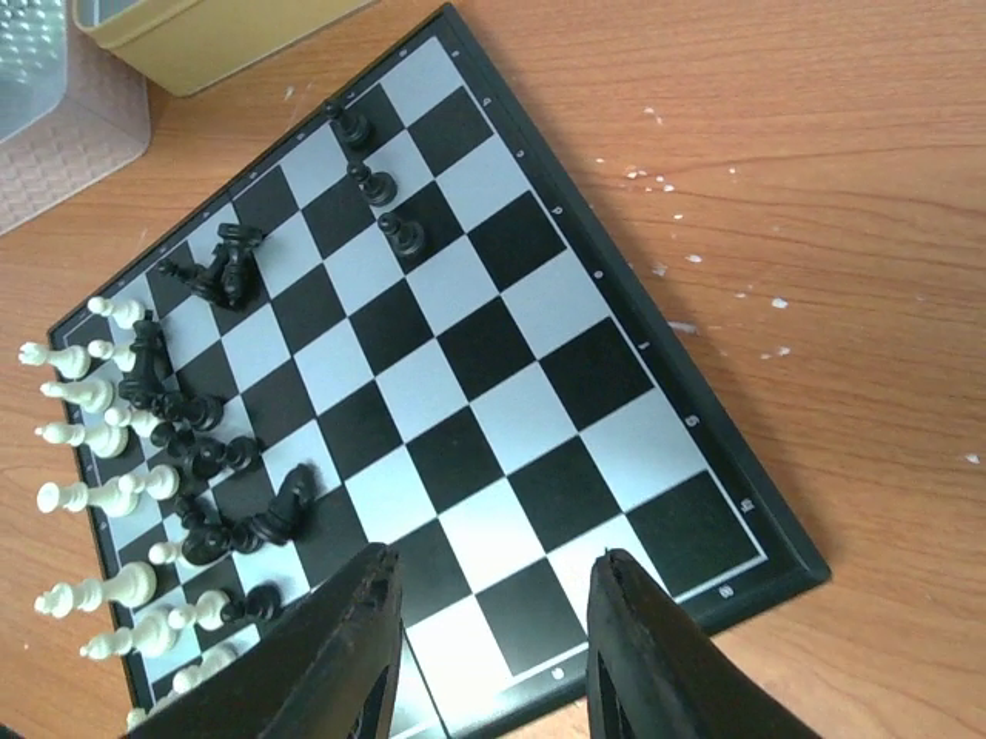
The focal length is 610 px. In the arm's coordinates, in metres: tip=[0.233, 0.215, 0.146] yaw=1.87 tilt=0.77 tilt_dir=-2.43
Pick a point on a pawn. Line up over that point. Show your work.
Pawn: pixel (125, 311)
Spot straight below the gripper: (630, 530)
Gap right in the image ≈ -0.245 m
Gap up in the image ≈ 0.103 m
Image right, in the arm's axes = (cos(yaw), sin(yaw)) = (cos(1.87), sin(1.87)) = (-0.295, 0.956)
Image up, in the arm's axes = (-sin(yaw), cos(yaw)) = (-0.956, -0.295)
Move = gap right × image right + gap up × image up = -0.245 × (-0.295, 0.956) + 0.103 × (-0.956, -0.295) = (-0.026, -0.265) m
Target = tip + move = (0.233, 0.215) + (-0.026, -0.265) = (0.207, -0.050) m
Distance to move = √((-0.026)² + (-0.265)²) = 0.266 m
Lined up before moving (within 0.02 m)? 0.266 ≥ 0.02, so no
